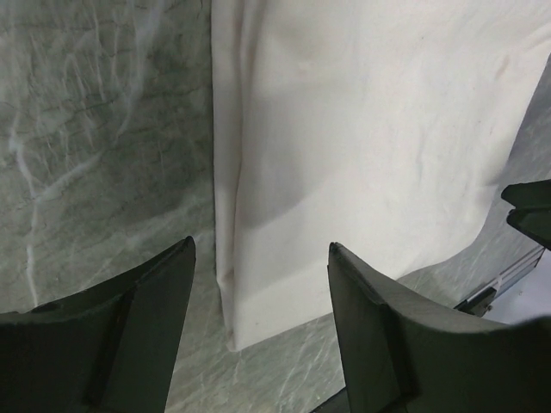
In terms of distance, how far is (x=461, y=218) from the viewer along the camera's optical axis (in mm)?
272

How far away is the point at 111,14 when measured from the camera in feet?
0.386

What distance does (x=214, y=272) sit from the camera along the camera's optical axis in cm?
20.5

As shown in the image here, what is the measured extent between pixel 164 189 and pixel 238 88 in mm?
59

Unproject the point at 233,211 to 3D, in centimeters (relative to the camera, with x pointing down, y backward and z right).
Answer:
(0.1, -19.0, -2.3)

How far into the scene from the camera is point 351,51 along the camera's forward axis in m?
0.148

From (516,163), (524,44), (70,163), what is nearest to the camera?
(70,163)

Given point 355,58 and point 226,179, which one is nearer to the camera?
point 355,58

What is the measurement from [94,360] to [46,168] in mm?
93

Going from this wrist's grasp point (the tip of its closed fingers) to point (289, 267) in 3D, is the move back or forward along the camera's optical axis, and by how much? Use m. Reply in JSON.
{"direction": "forward", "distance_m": 0.043}

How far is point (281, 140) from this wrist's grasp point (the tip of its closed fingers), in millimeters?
52

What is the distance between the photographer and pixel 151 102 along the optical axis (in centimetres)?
13.9

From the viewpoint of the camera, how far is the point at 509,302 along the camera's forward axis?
717 millimetres

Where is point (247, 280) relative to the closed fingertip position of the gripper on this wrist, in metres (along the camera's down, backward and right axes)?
(0.021, -0.033, -0.009)

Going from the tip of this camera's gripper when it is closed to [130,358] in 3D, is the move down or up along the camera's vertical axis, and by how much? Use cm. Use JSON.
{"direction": "down", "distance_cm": 2.0}

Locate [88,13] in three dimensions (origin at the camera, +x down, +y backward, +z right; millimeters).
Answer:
(-67, -114, -64)

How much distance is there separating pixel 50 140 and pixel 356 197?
153 millimetres

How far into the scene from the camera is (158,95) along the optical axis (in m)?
0.139

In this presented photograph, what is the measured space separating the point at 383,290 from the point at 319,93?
98 millimetres

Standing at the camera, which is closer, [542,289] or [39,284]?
[39,284]

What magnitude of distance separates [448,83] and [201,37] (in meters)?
0.149

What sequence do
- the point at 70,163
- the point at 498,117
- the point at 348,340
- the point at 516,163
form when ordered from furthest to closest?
the point at 516,163 → the point at 498,117 → the point at 70,163 → the point at 348,340

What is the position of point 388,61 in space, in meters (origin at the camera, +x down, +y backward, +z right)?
(-0.072, -0.163, 0.056)

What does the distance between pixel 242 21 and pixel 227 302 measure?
0.508 ft

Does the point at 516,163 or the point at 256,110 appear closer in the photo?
the point at 256,110

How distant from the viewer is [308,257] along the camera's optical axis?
19.7 centimetres

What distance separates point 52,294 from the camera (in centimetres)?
15.5
